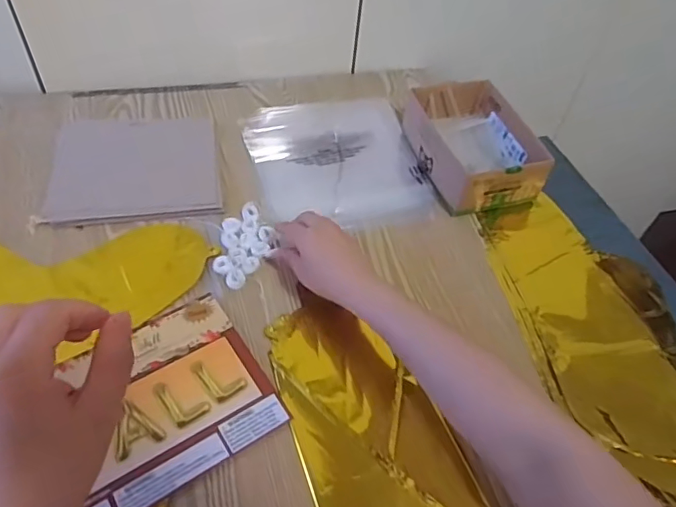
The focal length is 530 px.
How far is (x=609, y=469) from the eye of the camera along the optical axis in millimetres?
344

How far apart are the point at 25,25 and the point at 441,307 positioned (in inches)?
25.00

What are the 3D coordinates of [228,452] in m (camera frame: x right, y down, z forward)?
(-0.095, 0.171, 0.456)

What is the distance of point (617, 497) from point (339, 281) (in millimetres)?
266

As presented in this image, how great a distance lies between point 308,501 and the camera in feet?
1.44

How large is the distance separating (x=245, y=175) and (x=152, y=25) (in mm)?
261

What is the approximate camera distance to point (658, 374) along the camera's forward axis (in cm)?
55.5

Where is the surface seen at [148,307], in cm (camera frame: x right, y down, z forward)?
(-22.6, 6.5, 63.3)

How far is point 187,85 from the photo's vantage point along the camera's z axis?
0.81 m

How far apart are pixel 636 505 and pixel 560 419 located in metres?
0.07

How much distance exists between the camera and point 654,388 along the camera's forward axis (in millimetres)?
544

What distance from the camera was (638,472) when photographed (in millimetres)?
492

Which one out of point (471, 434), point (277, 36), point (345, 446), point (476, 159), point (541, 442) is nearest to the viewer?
point (541, 442)

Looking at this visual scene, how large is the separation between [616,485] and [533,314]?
0.27 metres

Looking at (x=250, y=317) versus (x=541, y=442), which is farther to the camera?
(x=250, y=317)

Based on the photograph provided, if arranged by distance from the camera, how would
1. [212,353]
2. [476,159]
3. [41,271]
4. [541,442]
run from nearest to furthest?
1. [541,442]
2. [212,353]
3. [41,271]
4. [476,159]

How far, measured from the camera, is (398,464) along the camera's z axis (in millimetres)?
469

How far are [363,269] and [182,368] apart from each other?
0.19 meters

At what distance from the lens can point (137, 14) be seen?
72.7cm

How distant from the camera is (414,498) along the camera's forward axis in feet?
1.44

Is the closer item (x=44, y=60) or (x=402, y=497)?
(x=402, y=497)

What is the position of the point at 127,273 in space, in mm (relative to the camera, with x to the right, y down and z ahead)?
(-244, 23, 614)

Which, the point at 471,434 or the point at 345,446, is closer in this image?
the point at 471,434
